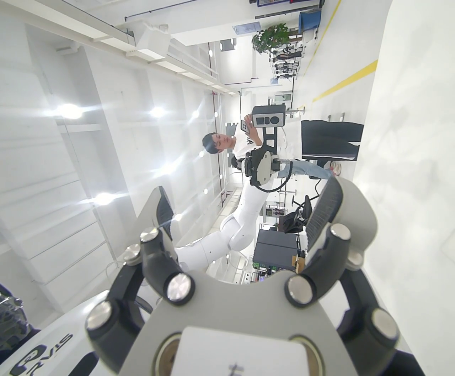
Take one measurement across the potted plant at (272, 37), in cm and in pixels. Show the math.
Actual size ~ 114.3 cm
Edge pixels: (252, 45), (291, 31)
Size in the image = sqrt((291 - 252)**2 + (45 - 31)**2) = 41 px
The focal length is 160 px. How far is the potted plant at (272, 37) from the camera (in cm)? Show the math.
Depth = focal length * actual size / size in the image = 160 * 114.3 / 41 = 446.0 cm
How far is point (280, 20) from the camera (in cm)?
428.0
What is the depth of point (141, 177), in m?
4.43
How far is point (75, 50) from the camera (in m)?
3.35
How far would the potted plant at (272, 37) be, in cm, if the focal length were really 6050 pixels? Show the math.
Depth = focal length * actual size / size in the image = 6050 * 114.3 / 41 = 16866.2 cm
